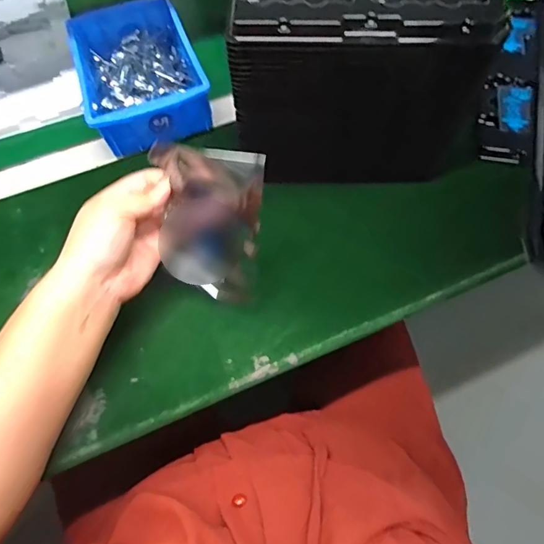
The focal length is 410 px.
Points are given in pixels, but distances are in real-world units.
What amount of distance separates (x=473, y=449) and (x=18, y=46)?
3.663 ft

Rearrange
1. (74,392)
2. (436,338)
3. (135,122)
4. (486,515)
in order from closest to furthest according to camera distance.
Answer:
(74,392), (135,122), (486,515), (436,338)

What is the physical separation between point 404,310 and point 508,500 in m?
0.657

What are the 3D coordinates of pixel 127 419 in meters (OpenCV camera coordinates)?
(-0.120, 0.122, 0.355)

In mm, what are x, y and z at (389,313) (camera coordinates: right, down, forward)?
(108, 38, 378)

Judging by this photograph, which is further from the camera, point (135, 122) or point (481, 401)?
point (481, 401)

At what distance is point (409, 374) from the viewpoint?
0.568 m

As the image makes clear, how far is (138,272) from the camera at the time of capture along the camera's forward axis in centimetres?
33.3

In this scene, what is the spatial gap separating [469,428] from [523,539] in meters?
0.236

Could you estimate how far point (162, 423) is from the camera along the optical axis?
1.169 feet

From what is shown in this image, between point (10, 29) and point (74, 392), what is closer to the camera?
point (74, 392)

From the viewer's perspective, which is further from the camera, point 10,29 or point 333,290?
point 10,29

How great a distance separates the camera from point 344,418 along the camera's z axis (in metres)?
0.539

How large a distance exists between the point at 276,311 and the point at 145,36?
0.398 metres

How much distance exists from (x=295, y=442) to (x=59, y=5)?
2.261 feet

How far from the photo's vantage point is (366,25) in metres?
0.296

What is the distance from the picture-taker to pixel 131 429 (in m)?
0.353

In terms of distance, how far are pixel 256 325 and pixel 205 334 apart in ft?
0.152

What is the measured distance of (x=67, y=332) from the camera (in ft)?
0.991

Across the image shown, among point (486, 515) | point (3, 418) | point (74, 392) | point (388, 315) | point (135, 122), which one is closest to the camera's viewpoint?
point (3, 418)

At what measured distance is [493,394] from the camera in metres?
0.919

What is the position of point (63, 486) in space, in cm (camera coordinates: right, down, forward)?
(-26.5, 27.2, 55.0)

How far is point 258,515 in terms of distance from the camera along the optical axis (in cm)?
31.5
